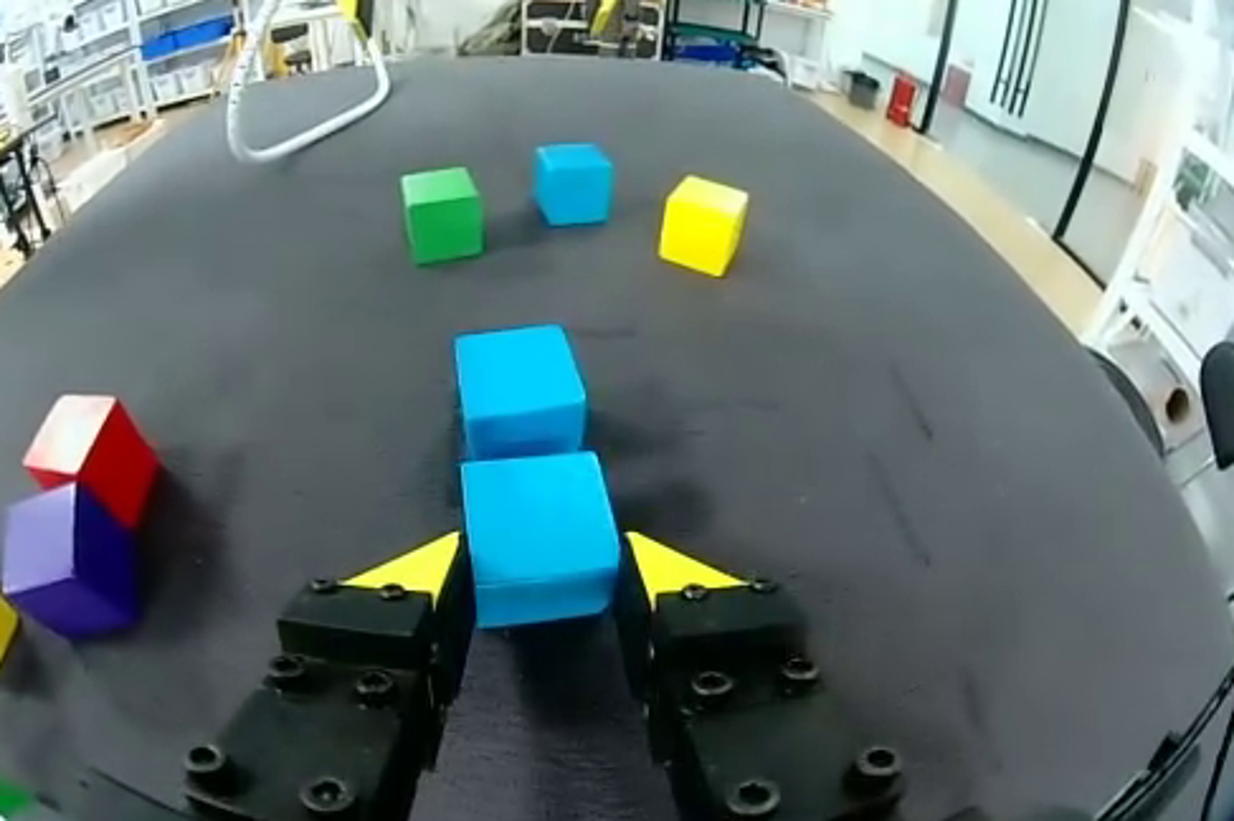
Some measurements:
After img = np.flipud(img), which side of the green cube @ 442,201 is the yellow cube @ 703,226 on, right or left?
right
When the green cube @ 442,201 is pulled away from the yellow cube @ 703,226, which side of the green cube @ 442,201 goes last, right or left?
right
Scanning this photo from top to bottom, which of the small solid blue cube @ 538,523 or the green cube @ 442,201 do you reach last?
the small solid blue cube
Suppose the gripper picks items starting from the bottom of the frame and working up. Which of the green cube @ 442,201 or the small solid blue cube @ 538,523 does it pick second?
the green cube
